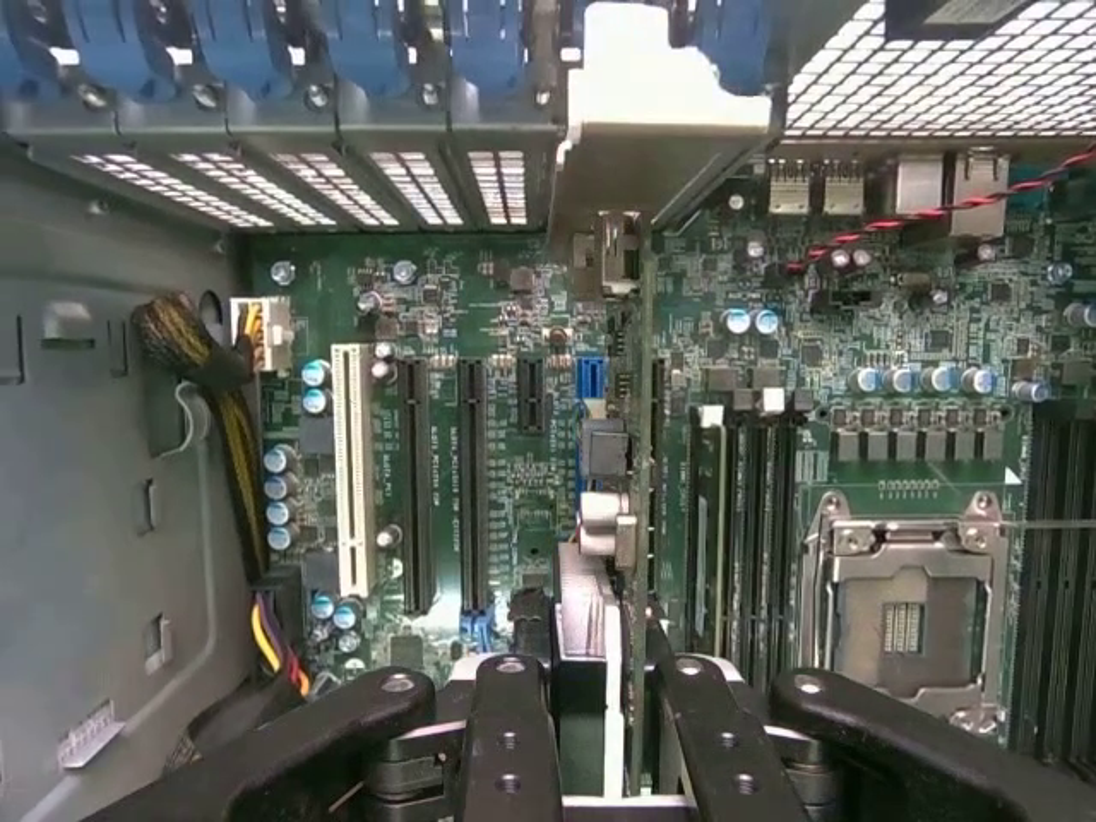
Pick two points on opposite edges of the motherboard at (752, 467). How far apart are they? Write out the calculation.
True size ≈ 27.2 cm
Edges: (266, 467), (1031, 467)
Size in pixels = 1031 - 266 = 765 px
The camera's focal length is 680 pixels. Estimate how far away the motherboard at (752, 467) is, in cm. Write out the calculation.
Distance = focal length * true size / size in pixels = 680 * 27.2 / 765 = 24.2 cm
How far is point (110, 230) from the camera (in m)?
0.164
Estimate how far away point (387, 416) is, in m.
0.236
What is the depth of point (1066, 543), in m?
0.241
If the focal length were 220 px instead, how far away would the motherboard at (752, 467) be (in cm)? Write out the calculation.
Distance = focal length * true size / size in pixels = 220 * 27.2 / 765 = 7.8 cm
